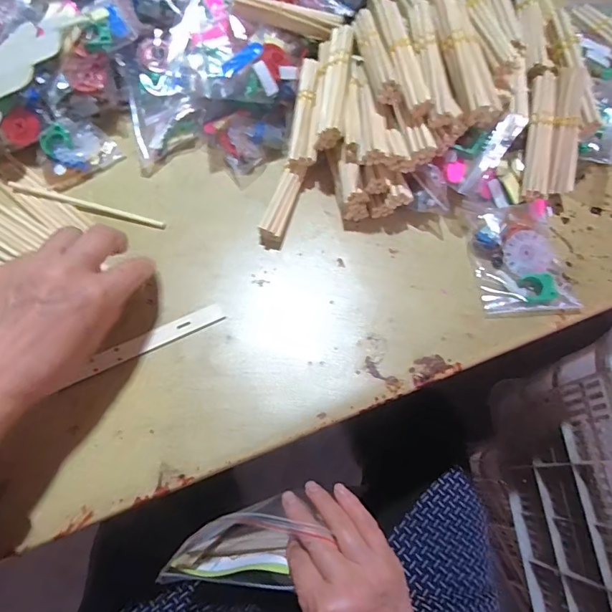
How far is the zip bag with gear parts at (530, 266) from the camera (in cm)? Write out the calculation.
Edge pixels: (481, 301), (580, 302)
Actual size: about 8.6 cm
Apparent size = sqrt((580 - 481)^2 + (302 - 301)^2) = 99 px
Focal length: about 440 px
Depth = focal length * actual size / apparent size = 440 * 8.6 / 99 = 38.2 cm
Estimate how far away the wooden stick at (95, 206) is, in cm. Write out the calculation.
Edge pixels: (7, 183), (165, 227)
Actual size: about 15.1 cm
Apparent size = sqrt((165 - 7)^2 + (227 - 183)^2) = 164 px
Depth = focal length * actual size / apparent size = 440 * 15.1 / 164 = 40.5 cm
